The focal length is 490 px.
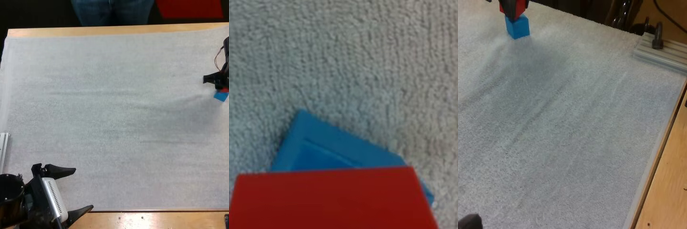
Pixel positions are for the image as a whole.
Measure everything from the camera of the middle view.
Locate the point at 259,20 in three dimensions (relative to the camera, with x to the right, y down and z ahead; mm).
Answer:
(-26, -29, 149)

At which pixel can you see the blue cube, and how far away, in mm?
(339, 146), 150 mm

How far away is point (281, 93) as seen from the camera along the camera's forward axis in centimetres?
15.6

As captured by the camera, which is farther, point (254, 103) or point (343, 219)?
point (254, 103)

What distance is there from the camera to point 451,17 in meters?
0.16

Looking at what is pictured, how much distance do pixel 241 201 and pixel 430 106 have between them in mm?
80

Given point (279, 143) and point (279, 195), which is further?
point (279, 143)

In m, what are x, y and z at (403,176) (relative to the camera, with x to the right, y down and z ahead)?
(0.015, 0.015, 0.119)

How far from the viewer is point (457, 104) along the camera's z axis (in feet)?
0.54

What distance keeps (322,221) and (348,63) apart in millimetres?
68

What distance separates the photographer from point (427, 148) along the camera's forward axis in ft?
0.55

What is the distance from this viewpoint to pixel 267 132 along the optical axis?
159mm

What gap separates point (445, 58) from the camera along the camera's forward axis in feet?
0.53

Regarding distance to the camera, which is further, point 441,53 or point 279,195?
point 441,53

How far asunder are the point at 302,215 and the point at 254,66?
6.5 centimetres

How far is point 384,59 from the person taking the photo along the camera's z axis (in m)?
0.16

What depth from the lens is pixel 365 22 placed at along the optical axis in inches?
6.06

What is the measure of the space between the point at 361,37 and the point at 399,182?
5.6cm
